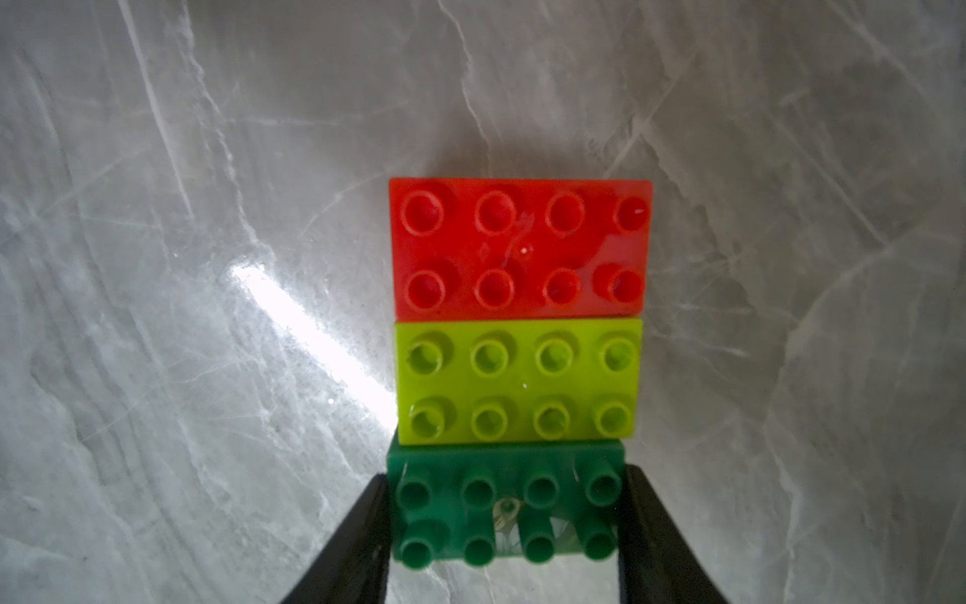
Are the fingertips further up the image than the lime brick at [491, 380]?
No
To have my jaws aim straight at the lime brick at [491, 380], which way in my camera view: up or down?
Up
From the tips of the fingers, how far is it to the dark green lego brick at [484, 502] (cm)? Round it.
1 cm
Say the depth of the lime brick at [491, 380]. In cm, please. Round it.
9 cm
